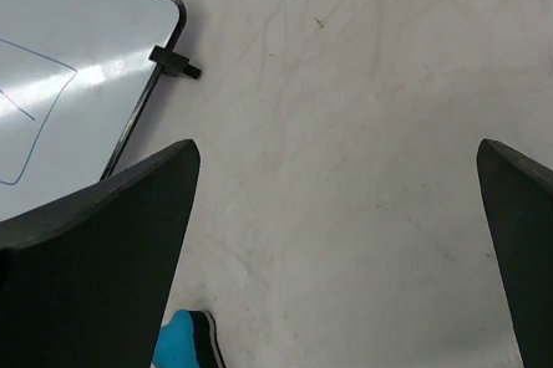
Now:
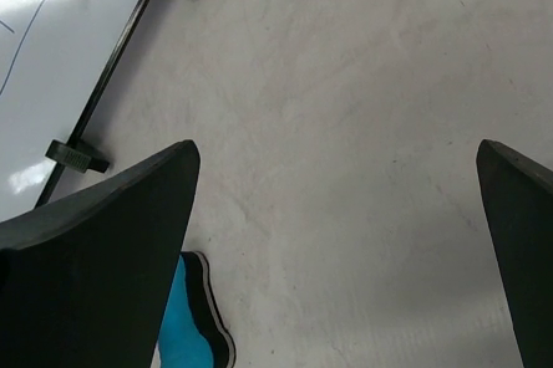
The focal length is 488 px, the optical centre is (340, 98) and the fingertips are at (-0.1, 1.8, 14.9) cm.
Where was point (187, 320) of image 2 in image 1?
out of view
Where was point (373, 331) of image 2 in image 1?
out of view
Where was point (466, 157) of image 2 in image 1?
[439, 196]
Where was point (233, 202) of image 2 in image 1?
[236, 259]
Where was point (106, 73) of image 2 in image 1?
[116, 153]
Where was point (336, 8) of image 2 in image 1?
[320, 78]
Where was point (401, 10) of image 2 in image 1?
[375, 75]
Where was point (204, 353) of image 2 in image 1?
out of view
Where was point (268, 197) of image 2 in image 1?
[268, 251]
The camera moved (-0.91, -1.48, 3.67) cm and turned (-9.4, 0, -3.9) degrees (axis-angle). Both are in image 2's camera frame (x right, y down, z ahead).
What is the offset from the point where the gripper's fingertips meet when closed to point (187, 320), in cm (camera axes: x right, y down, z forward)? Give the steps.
Same point in image 1: out of view, so can't triangulate
Depth ≈ 26.1 cm
Right of the camera ≈ -8.3 cm
Down from the camera ≈ 12.0 cm
Offset = (right, down, depth) - fingertips = (-8.3, 12.0, 26.1) - (-0.1, 1.8, 14.9) = (-8.2, 10.2, 11.2) cm
If I closed now, would that point be between the fingertips? no
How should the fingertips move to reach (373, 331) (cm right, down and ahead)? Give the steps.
Same point in image 1: out of view, so can't triangulate
Depth ≈ 23.1 cm
Right of the camera = (x - centre x) · depth / focal length = (373 - 340) · 23.1 / 488 = 1.6 cm
Down from the camera = (y - centre y) · depth / focal length = (331 - 98) · 23.1 / 488 = 11.0 cm
Offset = (right, down, depth) - fingertips = (1.6, 11.0, 23.1) - (-0.1, 1.8, 14.9) = (1.7, 9.2, 8.2) cm
If I closed now, would that point be between the fingertips? no
